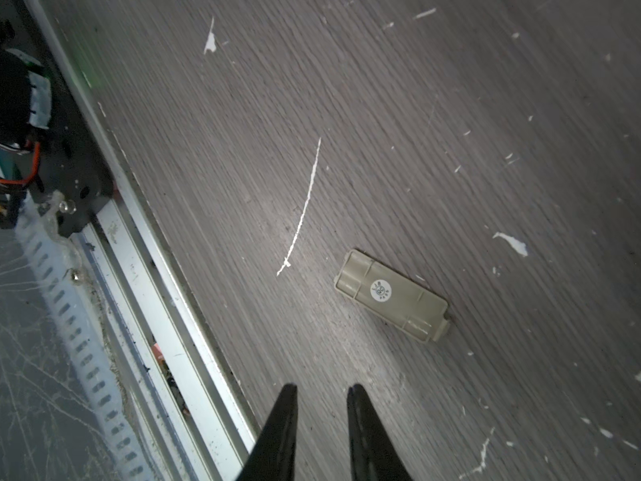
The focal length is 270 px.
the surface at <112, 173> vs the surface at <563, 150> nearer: the surface at <563, 150>
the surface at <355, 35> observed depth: 0.145 m
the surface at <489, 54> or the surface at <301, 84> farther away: the surface at <301, 84>
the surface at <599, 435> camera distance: 0.119 m
